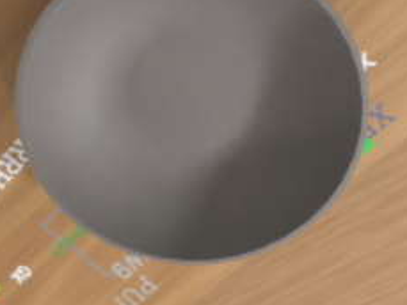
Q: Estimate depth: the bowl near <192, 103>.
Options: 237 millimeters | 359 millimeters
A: 359 millimeters
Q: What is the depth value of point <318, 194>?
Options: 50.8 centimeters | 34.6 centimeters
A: 34.6 centimeters
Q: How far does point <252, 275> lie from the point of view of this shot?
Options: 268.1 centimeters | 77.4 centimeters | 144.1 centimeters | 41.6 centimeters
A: 41.6 centimeters
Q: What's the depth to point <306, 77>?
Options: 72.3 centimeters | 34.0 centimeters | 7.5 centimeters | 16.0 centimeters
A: 34.0 centimeters
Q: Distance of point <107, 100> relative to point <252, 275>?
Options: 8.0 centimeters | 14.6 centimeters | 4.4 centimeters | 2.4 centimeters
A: 14.6 centimeters
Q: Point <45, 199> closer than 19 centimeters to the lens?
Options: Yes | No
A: No
